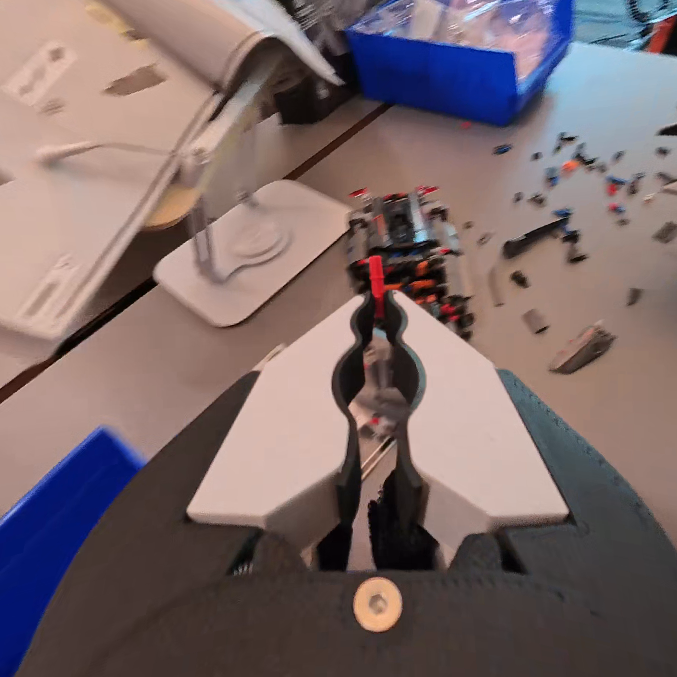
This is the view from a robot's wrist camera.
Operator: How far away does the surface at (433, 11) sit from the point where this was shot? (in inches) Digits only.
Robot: 20.7
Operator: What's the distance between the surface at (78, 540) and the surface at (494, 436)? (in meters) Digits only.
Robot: 0.329
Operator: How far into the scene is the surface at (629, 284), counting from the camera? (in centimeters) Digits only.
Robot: 36.9
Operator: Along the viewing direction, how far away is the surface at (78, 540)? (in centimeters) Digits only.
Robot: 29.5
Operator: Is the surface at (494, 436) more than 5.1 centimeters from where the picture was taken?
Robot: Yes.
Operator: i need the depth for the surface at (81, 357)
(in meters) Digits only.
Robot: 0.460
